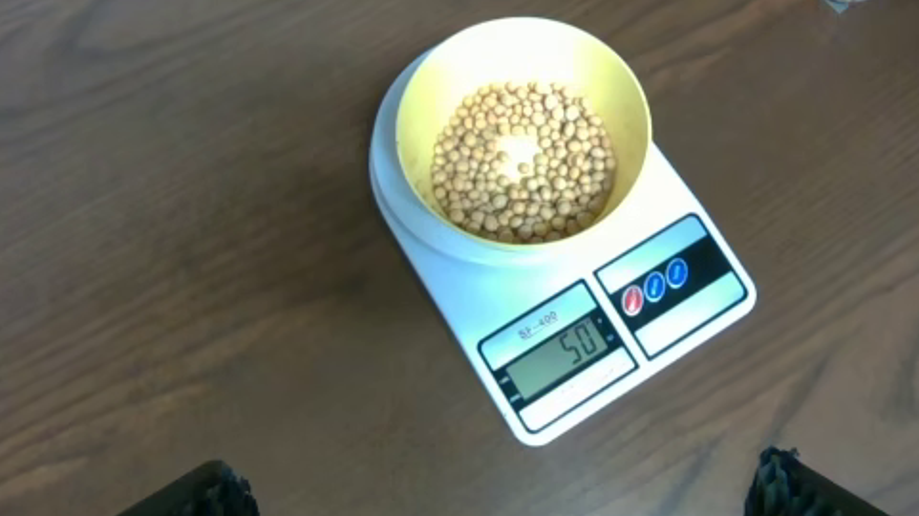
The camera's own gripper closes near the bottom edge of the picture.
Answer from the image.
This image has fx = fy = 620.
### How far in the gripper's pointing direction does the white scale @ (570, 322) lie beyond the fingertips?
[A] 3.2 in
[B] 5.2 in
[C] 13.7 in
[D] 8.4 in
D

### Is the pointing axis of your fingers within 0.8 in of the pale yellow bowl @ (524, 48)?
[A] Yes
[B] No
B

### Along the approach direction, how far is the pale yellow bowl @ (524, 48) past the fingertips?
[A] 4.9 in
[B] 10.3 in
B

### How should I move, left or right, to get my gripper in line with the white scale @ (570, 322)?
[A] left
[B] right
B

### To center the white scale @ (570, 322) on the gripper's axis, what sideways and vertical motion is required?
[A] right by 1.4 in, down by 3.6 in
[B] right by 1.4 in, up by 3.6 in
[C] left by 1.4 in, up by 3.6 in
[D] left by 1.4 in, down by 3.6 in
A

